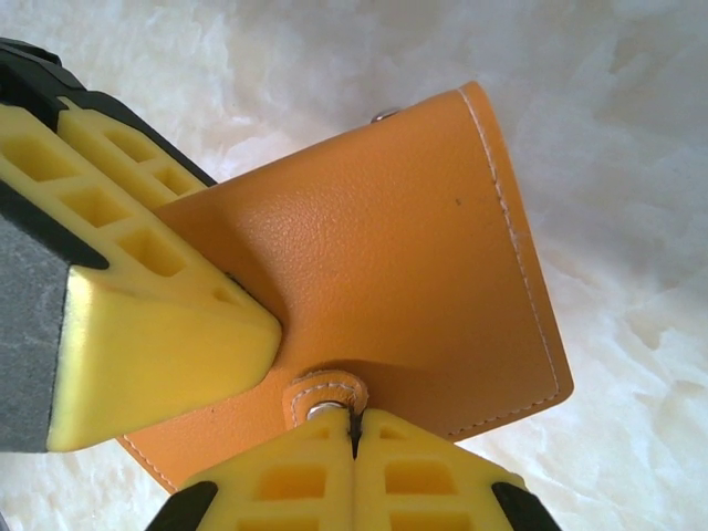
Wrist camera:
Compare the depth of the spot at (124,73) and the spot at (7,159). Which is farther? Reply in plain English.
I think the spot at (124,73).
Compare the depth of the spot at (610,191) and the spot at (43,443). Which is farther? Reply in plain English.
I think the spot at (610,191).
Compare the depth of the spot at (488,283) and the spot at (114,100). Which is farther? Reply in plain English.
I think the spot at (114,100).
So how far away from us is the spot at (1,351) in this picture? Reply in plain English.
Its depth is about 2.5 inches.
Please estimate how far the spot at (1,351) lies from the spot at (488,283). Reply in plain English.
approx 3.2 inches
